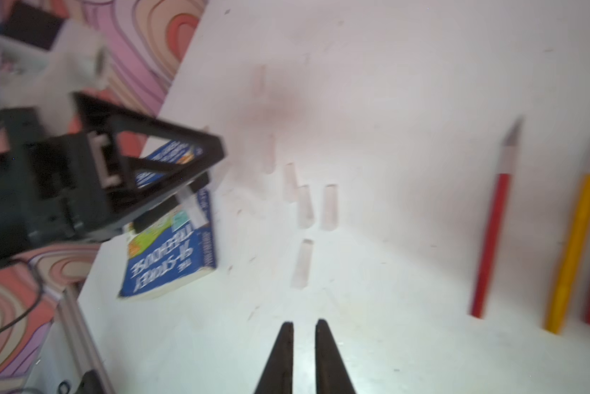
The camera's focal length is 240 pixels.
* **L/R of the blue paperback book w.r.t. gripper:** Left.
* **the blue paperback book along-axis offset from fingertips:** 17.9cm.
